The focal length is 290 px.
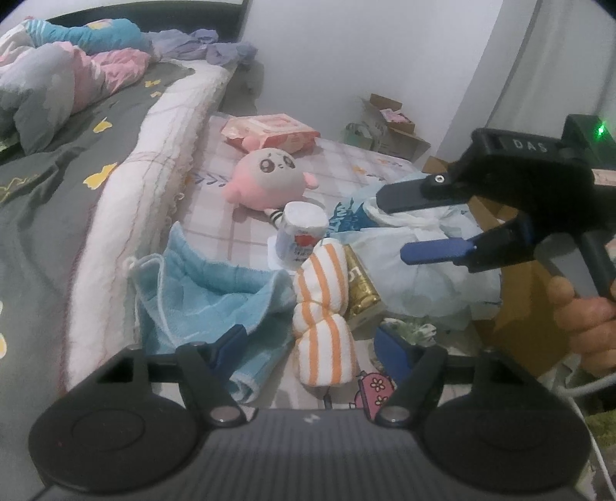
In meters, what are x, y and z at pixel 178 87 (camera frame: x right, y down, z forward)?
(-0.376, -0.490, 0.628)

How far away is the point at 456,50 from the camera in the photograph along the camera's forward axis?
1.299 m

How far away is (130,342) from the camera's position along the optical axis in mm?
163

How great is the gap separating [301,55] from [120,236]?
1.920 m

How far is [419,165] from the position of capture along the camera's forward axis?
1759 millimetres

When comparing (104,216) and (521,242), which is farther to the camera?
(104,216)

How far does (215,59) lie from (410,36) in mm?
1380

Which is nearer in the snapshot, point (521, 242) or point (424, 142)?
point (521, 242)

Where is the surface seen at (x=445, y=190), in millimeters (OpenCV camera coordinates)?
(74, -40, 144)

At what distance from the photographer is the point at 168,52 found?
108.3 centimetres

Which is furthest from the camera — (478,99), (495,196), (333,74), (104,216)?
(333,74)

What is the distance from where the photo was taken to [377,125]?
5.774 feet

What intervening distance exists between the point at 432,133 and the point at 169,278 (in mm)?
1901

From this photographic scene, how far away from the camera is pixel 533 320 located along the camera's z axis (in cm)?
25.9

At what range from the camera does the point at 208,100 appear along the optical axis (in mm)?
586

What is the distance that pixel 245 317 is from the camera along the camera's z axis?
0.205m

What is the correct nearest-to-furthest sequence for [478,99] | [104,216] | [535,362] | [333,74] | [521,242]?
1. [521,242]
2. [104,216]
3. [535,362]
4. [478,99]
5. [333,74]

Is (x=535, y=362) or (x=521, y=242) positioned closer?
(x=521, y=242)

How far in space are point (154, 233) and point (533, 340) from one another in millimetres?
430

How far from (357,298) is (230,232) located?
175mm

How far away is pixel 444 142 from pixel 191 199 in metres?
1.723

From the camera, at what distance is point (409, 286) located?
0.278 m

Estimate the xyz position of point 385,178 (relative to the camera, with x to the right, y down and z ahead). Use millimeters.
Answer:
(165, -188, 608)
